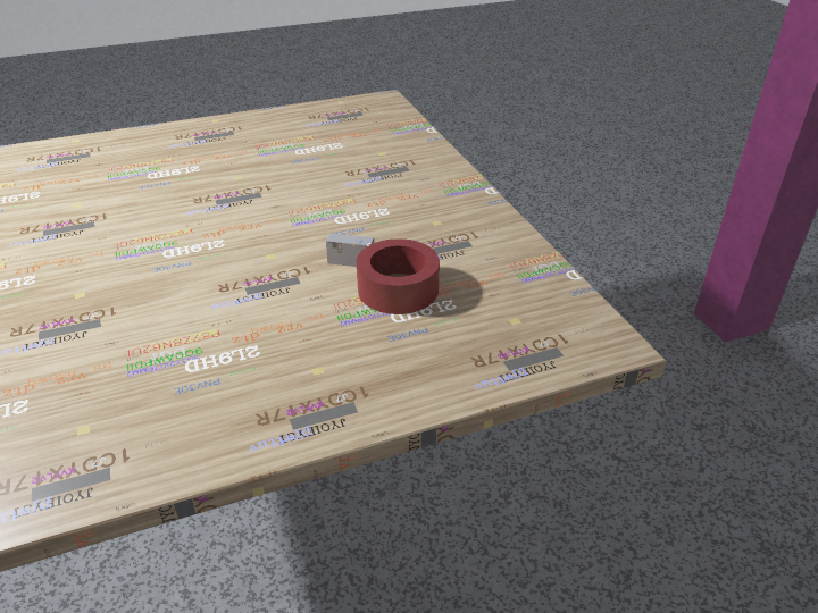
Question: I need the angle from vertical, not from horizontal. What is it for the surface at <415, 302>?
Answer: Around 0 degrees

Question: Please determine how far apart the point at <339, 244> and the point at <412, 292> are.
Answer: Around 0.155 meters

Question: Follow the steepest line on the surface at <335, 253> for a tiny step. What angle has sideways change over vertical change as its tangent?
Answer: Around 0 degrees

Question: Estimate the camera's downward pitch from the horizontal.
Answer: Around 38 degrees

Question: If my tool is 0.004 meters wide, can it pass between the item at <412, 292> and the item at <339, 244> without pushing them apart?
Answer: Yes

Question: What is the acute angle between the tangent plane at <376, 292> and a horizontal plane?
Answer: Around 90 degrees

